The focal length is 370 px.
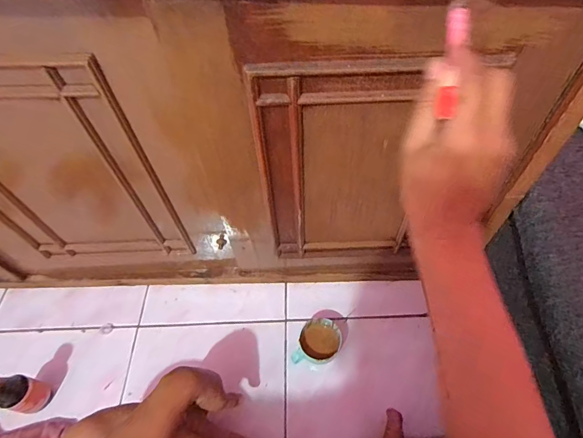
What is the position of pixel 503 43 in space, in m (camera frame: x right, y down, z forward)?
(0.214, -0.177, 0.358)

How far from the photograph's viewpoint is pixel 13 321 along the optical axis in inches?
33.65

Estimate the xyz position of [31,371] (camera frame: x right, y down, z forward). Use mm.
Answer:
(-513, 303, 768)

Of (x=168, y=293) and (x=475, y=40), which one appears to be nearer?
(x=475, y=40)

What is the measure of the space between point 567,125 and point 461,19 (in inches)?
9.75

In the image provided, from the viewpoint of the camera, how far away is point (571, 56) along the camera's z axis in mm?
383

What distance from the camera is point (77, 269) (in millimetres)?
805

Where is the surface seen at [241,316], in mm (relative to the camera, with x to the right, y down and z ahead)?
(-105, 208, 796)

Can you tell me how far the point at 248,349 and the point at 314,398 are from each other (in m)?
0.160

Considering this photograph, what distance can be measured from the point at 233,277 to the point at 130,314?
0.233 meters

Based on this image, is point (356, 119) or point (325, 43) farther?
point (356, 119)

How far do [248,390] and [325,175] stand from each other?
44.4 centimetres

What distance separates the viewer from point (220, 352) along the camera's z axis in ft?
2.468

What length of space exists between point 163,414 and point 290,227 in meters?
0.334

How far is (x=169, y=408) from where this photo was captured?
48.9 cm

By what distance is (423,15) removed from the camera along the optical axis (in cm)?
34.4

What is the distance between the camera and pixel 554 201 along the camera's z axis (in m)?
0.517

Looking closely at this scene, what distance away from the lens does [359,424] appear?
68.3cm

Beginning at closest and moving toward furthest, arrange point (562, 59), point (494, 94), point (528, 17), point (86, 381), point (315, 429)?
point (494, 94), point (528, 17), point (562, 59), point (315, 429), point (86, 381)

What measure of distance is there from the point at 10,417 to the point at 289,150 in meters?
0.765

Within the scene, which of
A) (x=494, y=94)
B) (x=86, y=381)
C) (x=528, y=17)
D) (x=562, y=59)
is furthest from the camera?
(x=86, y=381)

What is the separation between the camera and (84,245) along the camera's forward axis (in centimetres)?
76.0

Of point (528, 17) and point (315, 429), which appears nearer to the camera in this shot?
point (528, 17)
